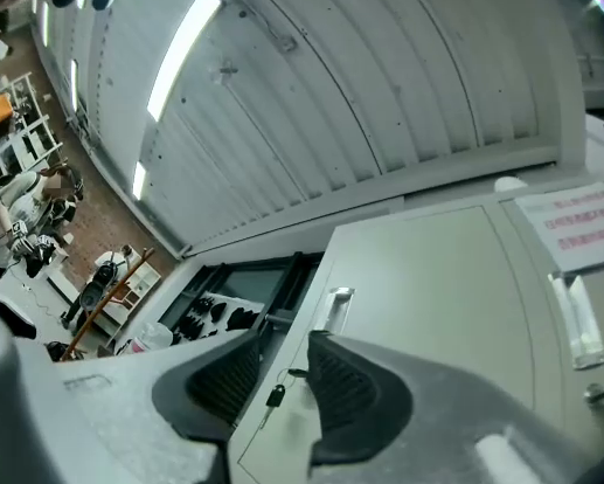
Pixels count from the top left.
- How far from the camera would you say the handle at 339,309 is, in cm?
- 24.4cm.
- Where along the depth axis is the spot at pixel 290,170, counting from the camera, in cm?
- 154.4cm.
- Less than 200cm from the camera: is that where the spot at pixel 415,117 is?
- Yes.
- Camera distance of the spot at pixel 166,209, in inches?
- 123.1in.
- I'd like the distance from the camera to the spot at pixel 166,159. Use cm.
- 202.4cm.
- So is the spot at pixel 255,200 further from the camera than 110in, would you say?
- No.
